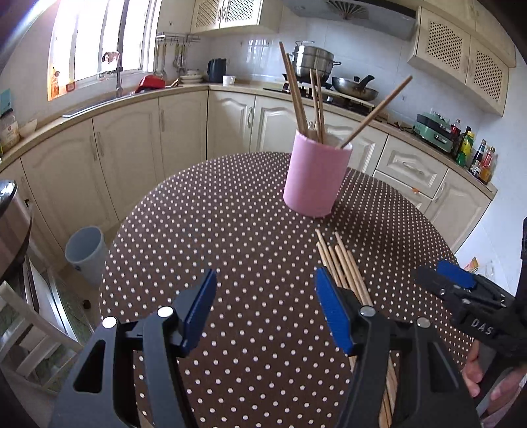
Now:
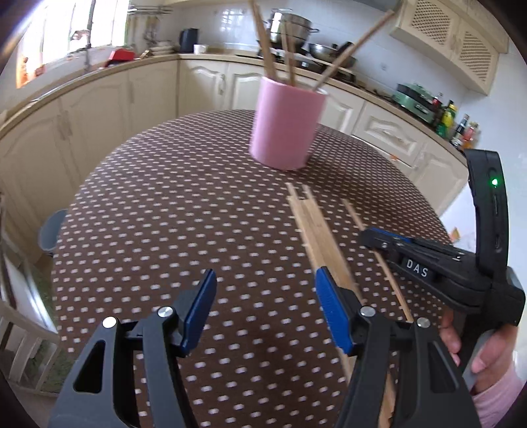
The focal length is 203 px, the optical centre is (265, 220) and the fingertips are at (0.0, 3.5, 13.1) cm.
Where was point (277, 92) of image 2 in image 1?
[308, 149]
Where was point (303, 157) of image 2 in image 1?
[331, 205]
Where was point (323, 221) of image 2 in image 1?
[347, 265]
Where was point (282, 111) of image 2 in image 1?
[315, 165]
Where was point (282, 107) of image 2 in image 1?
[312, 163]
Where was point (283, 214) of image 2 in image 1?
[313, 259]
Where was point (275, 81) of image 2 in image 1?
[306, 136]
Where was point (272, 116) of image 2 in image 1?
[303, 170]
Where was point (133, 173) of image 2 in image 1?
[177, 212]
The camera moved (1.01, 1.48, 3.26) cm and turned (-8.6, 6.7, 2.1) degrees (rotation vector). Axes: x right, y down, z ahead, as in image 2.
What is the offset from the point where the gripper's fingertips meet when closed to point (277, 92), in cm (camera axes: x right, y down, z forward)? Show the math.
Match in image 1: (308, 149)
Lens distortion: too large to triangulate
Estimated depth ≈ 19.9 cm
Right of the camera ≈ 1.4 cm
Down from the camera ≈ -14.7 cm
Offset = (right, down, depth) - fingertips = (1.4, -14.7, 19.9) - (0.0, 3.5, 13.1) = (1.4, -18.2, 6.8) cm
Between the fingers? no
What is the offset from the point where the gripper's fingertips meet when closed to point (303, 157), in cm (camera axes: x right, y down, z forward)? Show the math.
Match in image 1: (331, 205)
Lens distortion: too large to triangulate
Estimated depth ≈ 25.5 cm
Right of the camera ≈ 5.1 cm
Down from the camera ≈ -8.3 cm
Offset = (right, down, depth) - fingertips = (5.1, -8.3, 25.5) - (0.0, 3.5, 13.1) = (5.1, -11.8, 12.4) cm
Between the fingers? no
